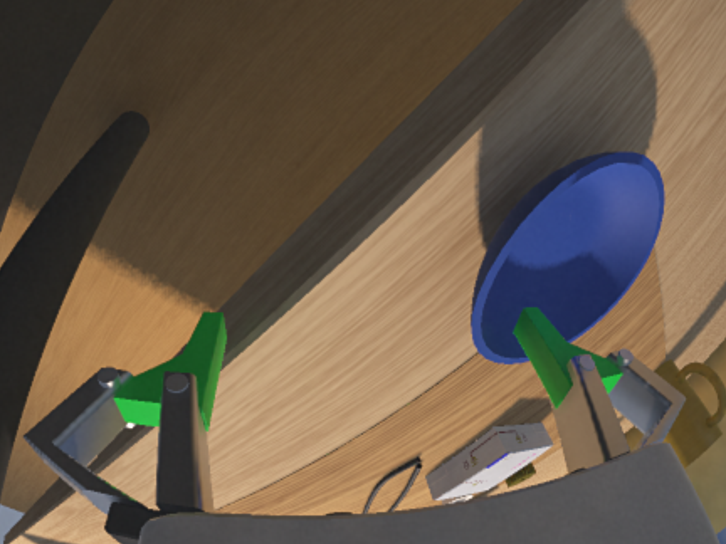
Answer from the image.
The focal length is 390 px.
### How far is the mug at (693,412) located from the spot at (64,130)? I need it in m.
1.188 m.

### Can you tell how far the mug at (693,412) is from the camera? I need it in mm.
255 mm.

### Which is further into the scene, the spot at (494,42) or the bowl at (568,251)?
The bowl at (568,251).

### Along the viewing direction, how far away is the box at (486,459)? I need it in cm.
21.5 cm.

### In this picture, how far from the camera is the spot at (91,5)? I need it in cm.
45.6 cm.

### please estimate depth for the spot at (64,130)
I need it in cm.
67.5 cm.

